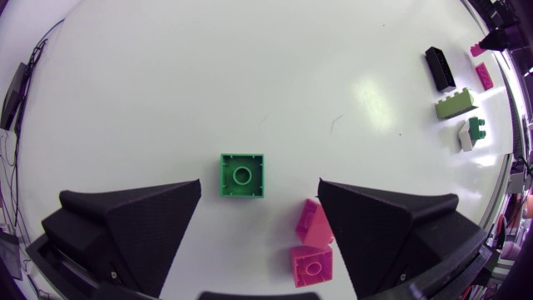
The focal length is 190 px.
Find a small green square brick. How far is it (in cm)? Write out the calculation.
Position in the image: (241, 166)
Edges: (220, 175), (263, 175)
Apparent size = 263 - 220 = 43 px
Actual size ≈ 3.1 cm
Depth = focal length · actual size / apparent size = 190 · 3.1 / 43 = 13.7 cm
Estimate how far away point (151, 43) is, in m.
0.182
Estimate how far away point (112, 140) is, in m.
0.161
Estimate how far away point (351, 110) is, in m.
0.162
